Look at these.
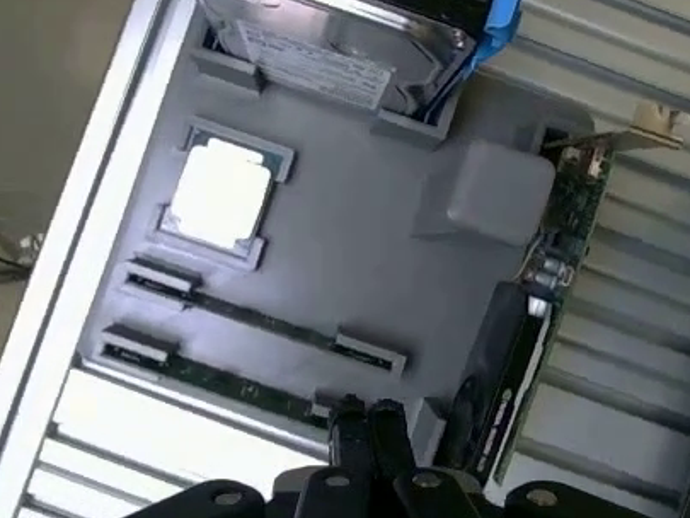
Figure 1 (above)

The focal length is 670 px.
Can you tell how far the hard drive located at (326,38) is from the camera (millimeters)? In this image, the depth of the hard drive located at (326,38) is roughly 233 mm.
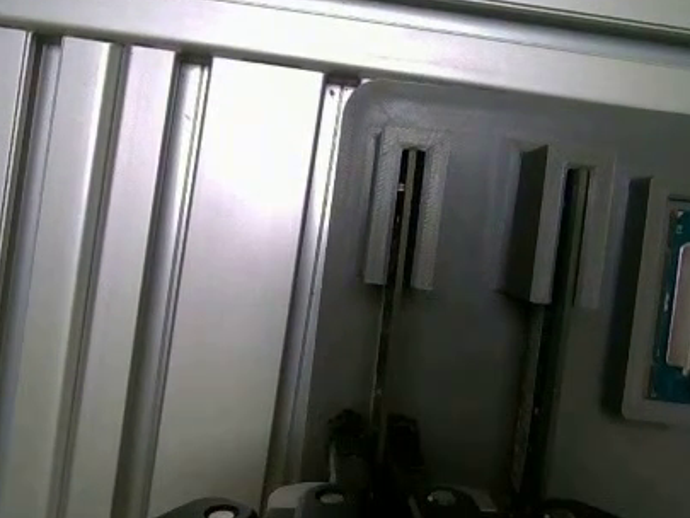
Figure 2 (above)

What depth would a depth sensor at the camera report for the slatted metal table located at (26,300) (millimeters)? The slatted metal table located at (26,300) lies at roughly 177 mm from the camera.
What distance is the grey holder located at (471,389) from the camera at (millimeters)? The camera is separated from the grey holder located at (471,389) by 171 mm.
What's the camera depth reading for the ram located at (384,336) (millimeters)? The image puts the ram located at (384,336) at a depth of 169 mm.
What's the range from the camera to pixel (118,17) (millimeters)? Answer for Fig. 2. Pixel (118,17) appears at a camera distance of 171 mm.
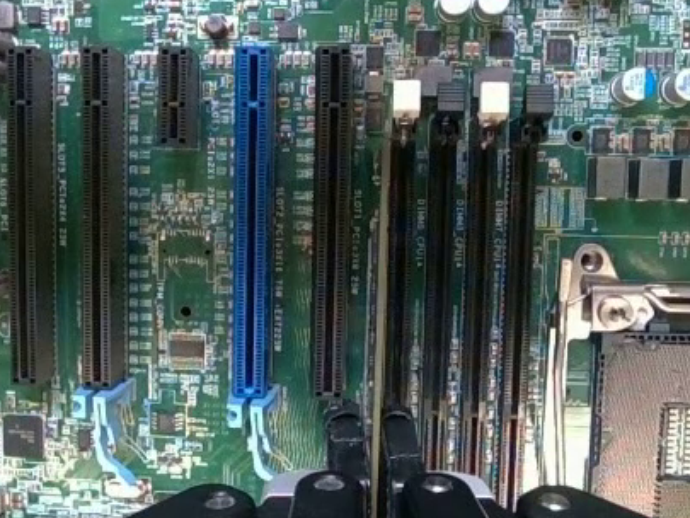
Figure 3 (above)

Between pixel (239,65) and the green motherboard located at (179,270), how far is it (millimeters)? The segment joining the green motherboard located at (179,270) and pixel (239,65) has a length of 57 mm.
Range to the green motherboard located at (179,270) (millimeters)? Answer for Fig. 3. The camera sees the green motherboard located at (179,270) at a depth of 181 mm.
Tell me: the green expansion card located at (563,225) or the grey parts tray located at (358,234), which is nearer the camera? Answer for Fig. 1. Comparing the green expansion card located at (563,225) and the grey parts tray located at (358,234), the smaller distance from the camera belongs to the green expansion card.
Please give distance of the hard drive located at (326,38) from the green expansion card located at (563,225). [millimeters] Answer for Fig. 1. The actual distance between the hard drive located at (326,38) and the green expansion card located at (563,225) is close to 134 mm.
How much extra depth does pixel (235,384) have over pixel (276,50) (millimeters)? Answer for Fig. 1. The camera's distance to pixel (235,384) is greater than its distance to pixel (276,50) by 63 mm.
